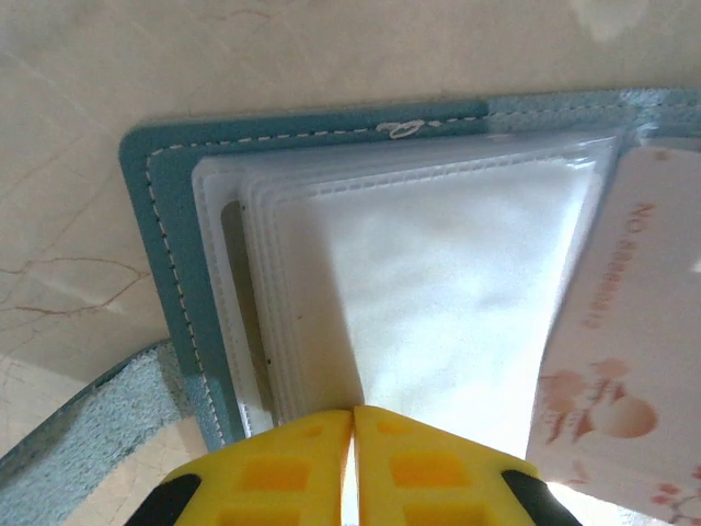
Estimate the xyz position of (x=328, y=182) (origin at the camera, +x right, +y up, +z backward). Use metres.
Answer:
(-0.002, 0.012, -0.061)

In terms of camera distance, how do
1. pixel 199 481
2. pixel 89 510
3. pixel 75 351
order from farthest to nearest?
pixel 89 510
pixel 75 351
pixel 199 481

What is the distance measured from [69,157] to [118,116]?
0.033ft

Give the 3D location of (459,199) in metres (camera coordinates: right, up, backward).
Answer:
(0.018, 0.010, -0.066)

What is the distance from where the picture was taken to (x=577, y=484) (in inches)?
3.91

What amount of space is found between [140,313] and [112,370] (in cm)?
1.3

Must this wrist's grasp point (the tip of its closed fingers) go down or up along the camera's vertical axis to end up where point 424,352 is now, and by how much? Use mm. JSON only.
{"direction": "up", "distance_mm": 18}

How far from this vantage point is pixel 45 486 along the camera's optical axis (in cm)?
7.2

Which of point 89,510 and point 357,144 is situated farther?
point 89,510

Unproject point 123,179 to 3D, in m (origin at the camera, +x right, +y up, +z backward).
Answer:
(-0.035, 0.013, -0.068)

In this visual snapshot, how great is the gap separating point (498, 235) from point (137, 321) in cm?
6.8

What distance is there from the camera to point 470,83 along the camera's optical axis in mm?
70

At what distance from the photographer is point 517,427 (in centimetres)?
10.0

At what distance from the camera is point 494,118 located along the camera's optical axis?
2.81 inches

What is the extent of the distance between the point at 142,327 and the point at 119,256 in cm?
1.5

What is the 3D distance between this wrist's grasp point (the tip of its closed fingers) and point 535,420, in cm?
4.4

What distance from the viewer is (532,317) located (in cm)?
8.4

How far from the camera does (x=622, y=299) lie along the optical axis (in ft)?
0.263

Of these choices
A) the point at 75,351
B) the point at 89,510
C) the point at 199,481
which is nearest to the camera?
the point at 199,481

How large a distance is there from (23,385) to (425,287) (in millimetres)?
80

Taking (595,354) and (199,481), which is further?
(595,354)

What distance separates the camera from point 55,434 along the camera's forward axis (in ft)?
0.237

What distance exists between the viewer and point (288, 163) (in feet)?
0.206

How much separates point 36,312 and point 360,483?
0.064 meters

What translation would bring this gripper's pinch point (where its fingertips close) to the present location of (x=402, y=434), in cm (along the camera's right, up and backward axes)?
(0.9, 0.6, 1.8)

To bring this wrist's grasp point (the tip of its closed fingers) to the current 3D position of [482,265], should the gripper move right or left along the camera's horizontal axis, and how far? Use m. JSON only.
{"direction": "right", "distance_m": 0.023}
